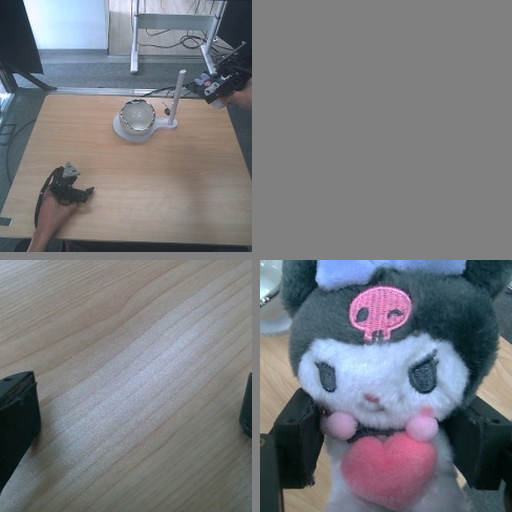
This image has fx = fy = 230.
the plush toy @ (386, 380) depth (centimetres) = 7
measured distance the spot at pixel (459, 298) to the spot at pixel (386, 322) (centimetres) = 2
the spot at pixel (374, 487) depth estimate (centimetres) = 7
the spot at pixel (392, 402) depth (from camera) (centimetres) = 7
the spot at pixel (465, 342)–the spot at pixel (374, 487) distance (centimetres) = 5
the spot at pixel (381, 460) to the spot at pixel (462, 287) dist (centimetres) = 6
range to the spot at pixel (386, 322) (centimetres) = 7
